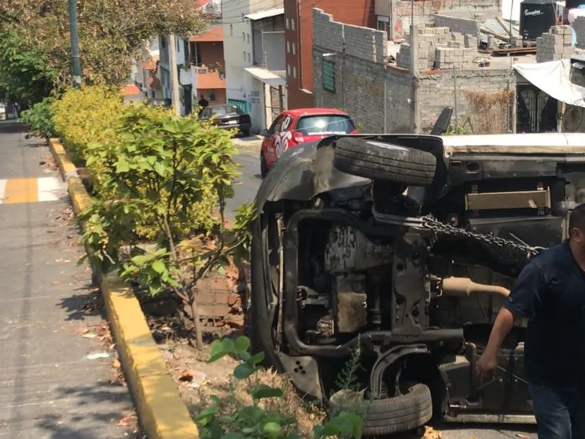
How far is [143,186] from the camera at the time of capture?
8.18 metres

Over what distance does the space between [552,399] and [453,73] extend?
79.2ft

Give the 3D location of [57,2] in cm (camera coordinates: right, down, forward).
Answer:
(-781, -724, 3681)

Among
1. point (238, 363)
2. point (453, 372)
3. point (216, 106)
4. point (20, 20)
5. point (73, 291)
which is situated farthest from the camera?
point (216, 106)

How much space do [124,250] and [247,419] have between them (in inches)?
199

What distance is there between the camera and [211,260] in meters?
8.05

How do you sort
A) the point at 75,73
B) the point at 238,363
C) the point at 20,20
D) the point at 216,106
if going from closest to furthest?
the point at 238,363 → the point at 75,73 → the point at 20,20 → the point at 216,106

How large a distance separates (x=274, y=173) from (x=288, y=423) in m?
2.82

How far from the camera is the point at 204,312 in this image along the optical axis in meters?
8.58

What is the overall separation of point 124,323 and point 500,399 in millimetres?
2570

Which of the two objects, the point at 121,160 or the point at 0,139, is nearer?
the point at 121,160

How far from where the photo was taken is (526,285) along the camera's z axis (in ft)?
15.8

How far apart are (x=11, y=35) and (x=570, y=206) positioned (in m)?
33.1

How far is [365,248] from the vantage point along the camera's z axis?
6.57 m

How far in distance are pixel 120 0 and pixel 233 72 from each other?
1042 inches

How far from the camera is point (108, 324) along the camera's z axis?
8.23 m

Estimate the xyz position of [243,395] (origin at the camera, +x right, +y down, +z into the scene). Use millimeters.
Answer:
(-290, 1054, 6560)

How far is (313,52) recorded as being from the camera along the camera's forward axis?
138 feet

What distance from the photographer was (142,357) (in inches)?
257

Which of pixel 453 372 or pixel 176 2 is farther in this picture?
pixel 176 2

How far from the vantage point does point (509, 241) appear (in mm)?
6392

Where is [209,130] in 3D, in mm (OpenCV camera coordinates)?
(-623, -671, 8262)

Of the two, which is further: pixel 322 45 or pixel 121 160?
pixel 322 45
